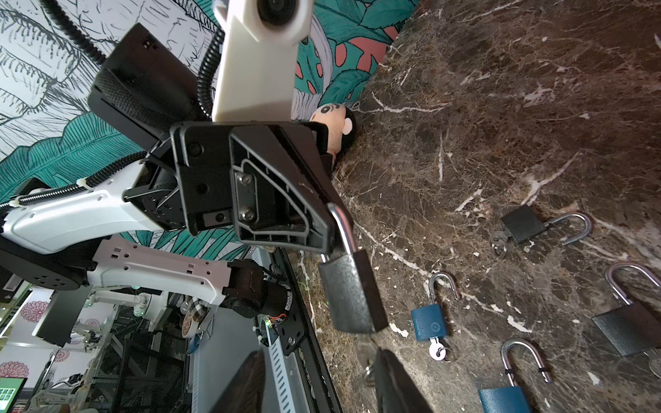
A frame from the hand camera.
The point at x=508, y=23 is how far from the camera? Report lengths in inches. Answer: 16 in
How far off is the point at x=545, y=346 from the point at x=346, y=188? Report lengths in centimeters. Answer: 39 cm
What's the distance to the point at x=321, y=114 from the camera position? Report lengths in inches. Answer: 22 in
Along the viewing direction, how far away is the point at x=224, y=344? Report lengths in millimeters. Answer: 668 mm
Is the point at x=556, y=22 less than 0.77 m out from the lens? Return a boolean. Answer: true
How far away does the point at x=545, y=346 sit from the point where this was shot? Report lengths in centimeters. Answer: 24 cm
